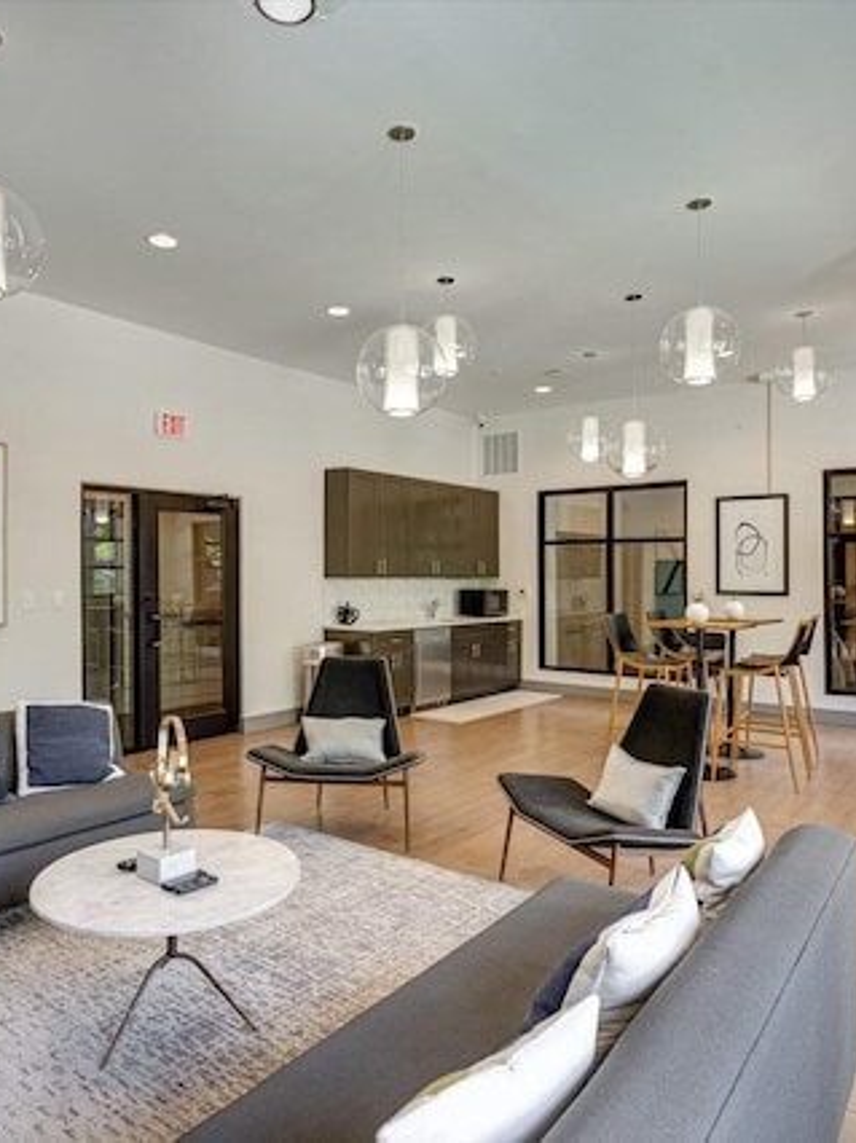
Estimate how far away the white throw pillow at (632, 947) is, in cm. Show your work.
Opposite edges: (689, 874), (564, 1008)
Physical span ≈ 33.4 cm
Apparent span = √((689 - 564)² + (1008 - 874)²) = 183 px
Focal length ≈ 790 px
Depth = focal length · physical span / apparent span = 790 · 33.4 / 183 = 144.2 cm
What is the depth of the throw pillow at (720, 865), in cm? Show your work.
Opposite edges: (693, 890), (761, 824)
Physical span ≈ 23.0 cm
Apparent span = √((761 - 693)² + (890 - 824)²) = 95 px
Depth = focal length · physical span / apparent span = 790 · 23.0 / 95 = 191.3 cm
